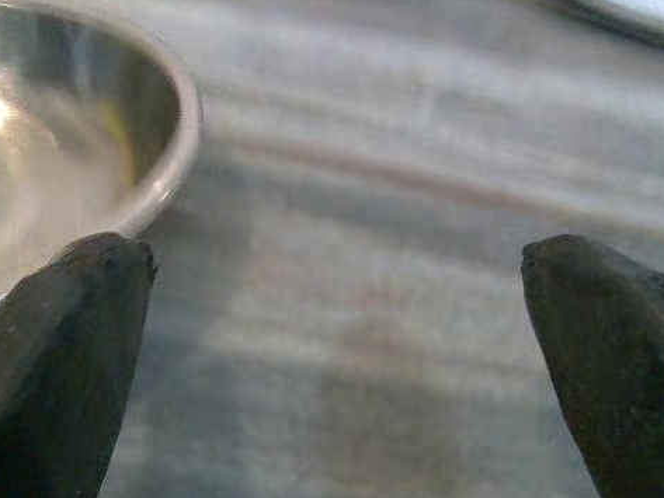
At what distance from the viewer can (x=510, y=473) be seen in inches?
4.58

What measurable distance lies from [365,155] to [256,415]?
0.109m

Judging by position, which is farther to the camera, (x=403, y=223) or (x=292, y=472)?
(x=403, y=223)

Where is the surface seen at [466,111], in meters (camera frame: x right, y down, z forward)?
(0.055, -0.057, 0.234)

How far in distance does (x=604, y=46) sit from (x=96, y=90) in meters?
0.272

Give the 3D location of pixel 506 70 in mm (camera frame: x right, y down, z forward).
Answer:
(83, -85, 272)

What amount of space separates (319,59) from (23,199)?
5.77 inches

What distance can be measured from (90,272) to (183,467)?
5.0 cm

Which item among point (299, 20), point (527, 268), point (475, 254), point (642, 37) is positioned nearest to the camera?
point (527, 268)

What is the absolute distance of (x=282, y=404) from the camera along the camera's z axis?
12.1 cm

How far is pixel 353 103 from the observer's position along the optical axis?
0.227 metres

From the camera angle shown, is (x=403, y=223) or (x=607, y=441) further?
(x=403, y=223)

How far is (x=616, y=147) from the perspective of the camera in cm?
22.7

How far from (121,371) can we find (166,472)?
36 mm

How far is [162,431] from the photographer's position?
0.369 ft

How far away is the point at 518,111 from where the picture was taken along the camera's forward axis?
9.46 inches

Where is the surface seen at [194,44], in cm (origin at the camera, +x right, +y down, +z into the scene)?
(-6.2, -9.2, 25.2)

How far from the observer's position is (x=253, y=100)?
21.8cm

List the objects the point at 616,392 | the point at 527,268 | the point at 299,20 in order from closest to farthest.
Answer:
the point at 616,392 < the point at 527,268 < the point at 299,20

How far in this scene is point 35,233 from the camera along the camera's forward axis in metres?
0.147

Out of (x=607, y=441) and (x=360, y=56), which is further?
(x=360, y=56)

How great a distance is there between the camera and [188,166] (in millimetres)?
137

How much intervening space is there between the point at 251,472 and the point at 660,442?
7.2 cm
